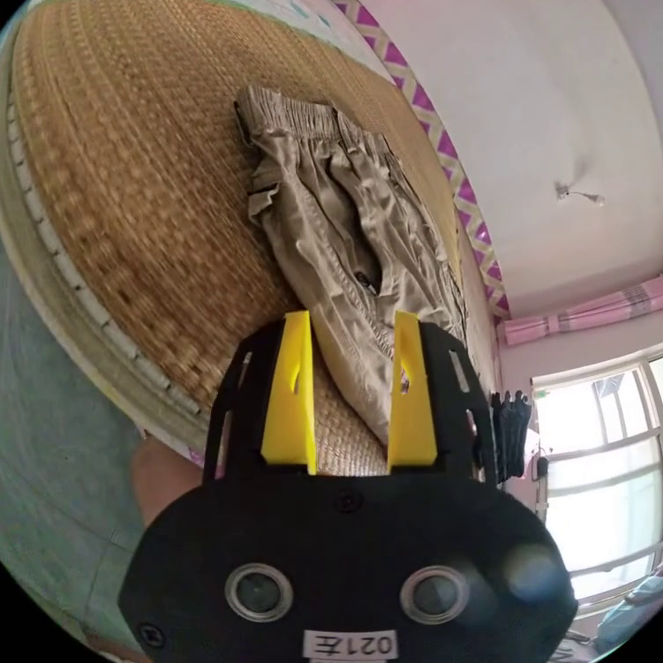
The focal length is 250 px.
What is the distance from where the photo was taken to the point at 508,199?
5.593 feet

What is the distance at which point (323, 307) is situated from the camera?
28.5 cm

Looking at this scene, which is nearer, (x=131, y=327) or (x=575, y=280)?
(x=131, y=327)

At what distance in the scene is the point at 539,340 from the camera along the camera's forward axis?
2237mm

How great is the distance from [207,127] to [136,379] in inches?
11.31

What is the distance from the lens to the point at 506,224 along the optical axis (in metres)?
1.884

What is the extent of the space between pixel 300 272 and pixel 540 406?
290.9 cm

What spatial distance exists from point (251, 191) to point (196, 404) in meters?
0.243

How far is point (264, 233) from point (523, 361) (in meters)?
3.006

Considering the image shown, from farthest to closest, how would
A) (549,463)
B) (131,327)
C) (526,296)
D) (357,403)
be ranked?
(526,296) → (549,463) → (357,403) → (131,327)

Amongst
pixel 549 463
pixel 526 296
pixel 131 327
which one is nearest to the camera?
pixel 131 327

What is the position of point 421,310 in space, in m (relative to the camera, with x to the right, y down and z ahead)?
(0.184, -0.042, 0.489)

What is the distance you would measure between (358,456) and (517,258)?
8.979 feet

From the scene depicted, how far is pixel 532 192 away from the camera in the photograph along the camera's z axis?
1.541m

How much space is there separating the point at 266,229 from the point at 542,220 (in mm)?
2670

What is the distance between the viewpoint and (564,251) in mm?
1758

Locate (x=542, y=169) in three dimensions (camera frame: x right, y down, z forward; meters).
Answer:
(1.804, -1.374, 1.350)

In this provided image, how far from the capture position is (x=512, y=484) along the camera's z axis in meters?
1.642

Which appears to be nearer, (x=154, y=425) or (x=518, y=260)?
(x=154, y=425)

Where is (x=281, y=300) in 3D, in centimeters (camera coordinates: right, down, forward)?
(-5.8, -3.5, 28.1)

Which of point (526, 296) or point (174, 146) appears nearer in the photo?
point (174, 146)

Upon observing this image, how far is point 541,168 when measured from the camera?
1.350 metres

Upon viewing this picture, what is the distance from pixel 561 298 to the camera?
2.120 metres
